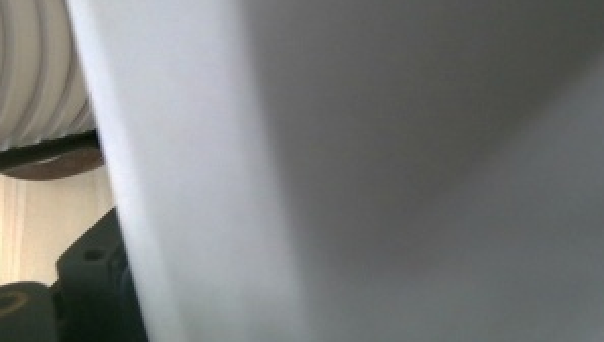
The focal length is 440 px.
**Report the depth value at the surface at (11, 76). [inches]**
Looks like 5.1 in.

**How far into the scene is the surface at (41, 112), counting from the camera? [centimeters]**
Maybe 14.7 cm.

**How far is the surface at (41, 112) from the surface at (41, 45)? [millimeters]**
Estimated: 22 mm.

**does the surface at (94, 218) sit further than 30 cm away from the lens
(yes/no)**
no

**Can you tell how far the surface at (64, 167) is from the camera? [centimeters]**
Close to 18.9 cm.

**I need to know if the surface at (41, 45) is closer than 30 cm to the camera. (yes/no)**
yes

